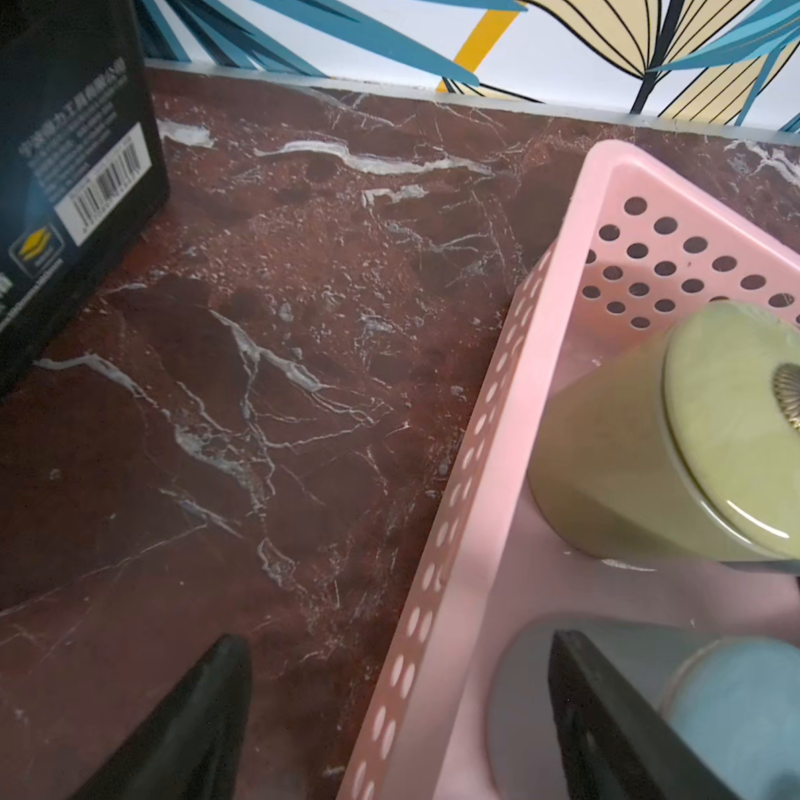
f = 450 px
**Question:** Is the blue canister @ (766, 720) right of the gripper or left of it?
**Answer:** right

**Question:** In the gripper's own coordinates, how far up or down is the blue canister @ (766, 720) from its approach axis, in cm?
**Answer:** down by 2.4 cm

